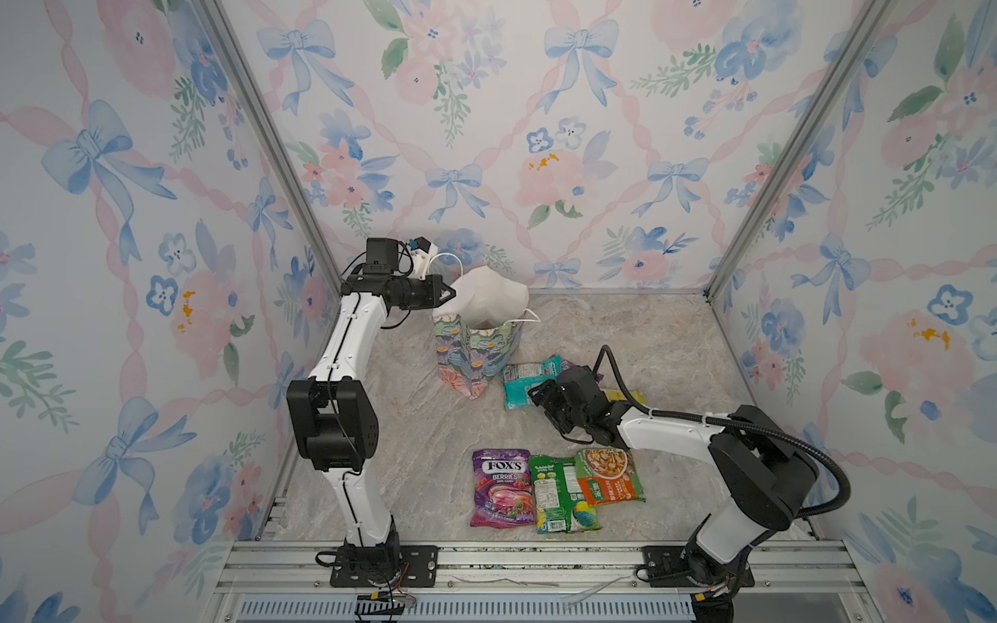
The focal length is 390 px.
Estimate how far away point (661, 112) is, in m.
0.86
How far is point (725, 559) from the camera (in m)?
0.62
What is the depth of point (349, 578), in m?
0.74
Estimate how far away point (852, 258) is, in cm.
76.8
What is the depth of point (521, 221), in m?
1.08
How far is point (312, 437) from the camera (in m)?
0.51
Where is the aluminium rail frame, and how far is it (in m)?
(475, 583), 0.741 m
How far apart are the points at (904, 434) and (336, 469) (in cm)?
92.4
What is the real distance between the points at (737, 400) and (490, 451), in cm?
64.6
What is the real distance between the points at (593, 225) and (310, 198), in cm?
76.5
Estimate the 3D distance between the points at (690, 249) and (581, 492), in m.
0.78
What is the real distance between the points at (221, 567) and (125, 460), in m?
0.35
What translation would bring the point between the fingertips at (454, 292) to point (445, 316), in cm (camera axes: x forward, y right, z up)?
-6.1, -1.0, -5.7
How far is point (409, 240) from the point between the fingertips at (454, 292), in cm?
15.5
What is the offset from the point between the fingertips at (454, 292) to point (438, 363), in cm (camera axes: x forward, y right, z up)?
6.7, -4.8, -16.7
